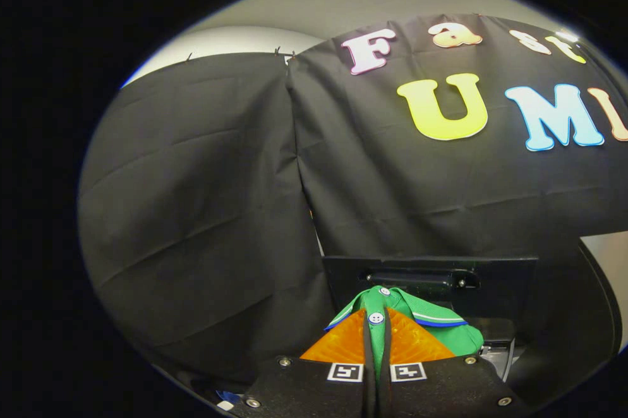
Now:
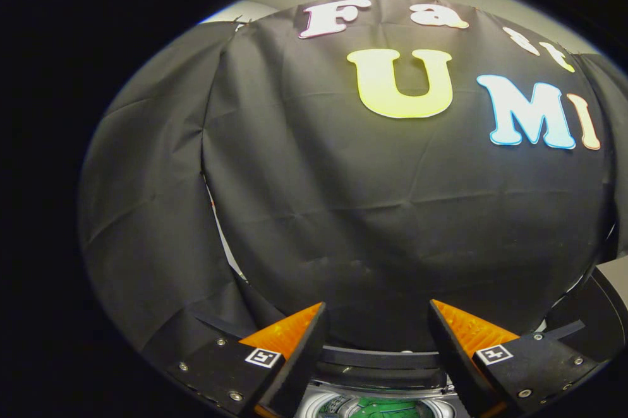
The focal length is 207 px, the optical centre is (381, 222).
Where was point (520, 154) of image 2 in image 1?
[555, 157]
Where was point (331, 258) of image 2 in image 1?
[405, 254]
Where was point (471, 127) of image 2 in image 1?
[507, 138]
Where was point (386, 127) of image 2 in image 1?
[440, 148]
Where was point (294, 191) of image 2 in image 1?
[376, 201]
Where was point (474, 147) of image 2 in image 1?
[514, 156]
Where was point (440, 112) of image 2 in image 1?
[480, 129]
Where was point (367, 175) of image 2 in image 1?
[430, 187]
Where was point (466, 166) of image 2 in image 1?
[508, 173]
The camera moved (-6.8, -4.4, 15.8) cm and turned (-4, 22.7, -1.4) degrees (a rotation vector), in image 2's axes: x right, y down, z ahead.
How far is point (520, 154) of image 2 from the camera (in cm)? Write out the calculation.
Match in image 1: (555, 157)
Lens distortion: too large to triangulate
Depth: about 51.9 cm
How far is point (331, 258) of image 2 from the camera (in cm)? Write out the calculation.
Match in image 1: (405, 254)
Lens distortion: too large to triangulate
Depth: about 61.3 cm
